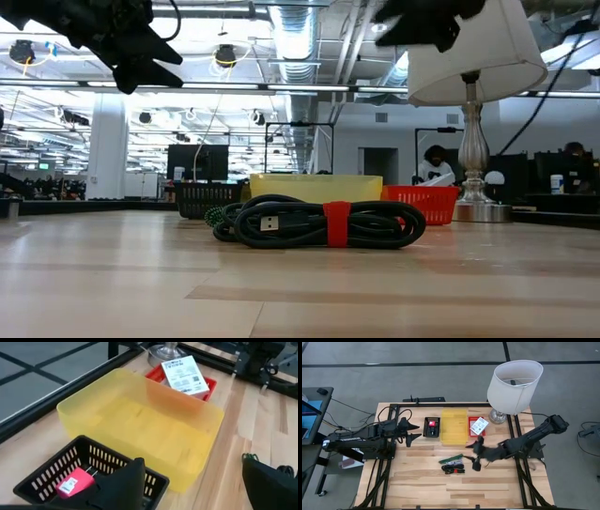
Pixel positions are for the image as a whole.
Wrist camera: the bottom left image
What distance is the white labelled packet @ (182,374) from the camera at? No need to be exact. Write numbers in words. Fifty centimetres.
By how much should the gripper move forward to bring its tips level with the tiny pink-red block @ (74,484)? No need to be exact. Write numbers in words. Fourteen centimetres.
How far is the yellow tray @ (144,430) from where the fingertips are? No need to be exact. Write numbers in words. Thirty-two centimetres.
To grab the tiny pink-red block @ (74,484), do I steer left or right? Left.
